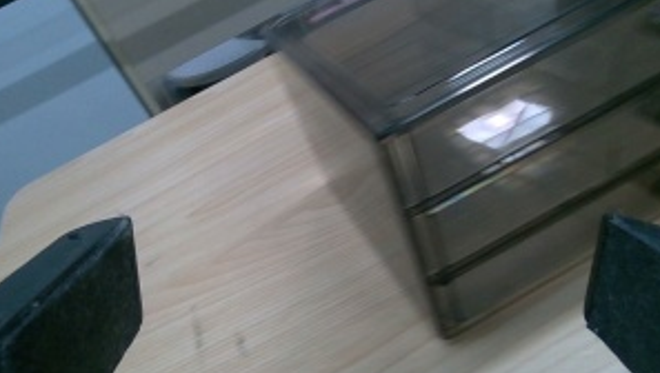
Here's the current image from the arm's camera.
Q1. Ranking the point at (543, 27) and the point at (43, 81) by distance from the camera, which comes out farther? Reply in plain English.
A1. In terms of distance to the camera, between the point at (543, 27) and the point at (43, 81) the larger belongs to the point at (43, 81).

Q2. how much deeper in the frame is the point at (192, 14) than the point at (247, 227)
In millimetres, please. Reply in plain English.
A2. Subtracting the depth of the point at (247, 227) from that of the point at (192, 14) gives 1010 mm.

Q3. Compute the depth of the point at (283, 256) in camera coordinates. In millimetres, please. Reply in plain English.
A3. The z-distance from the camera to the point at (283, 256) is 260 mm.

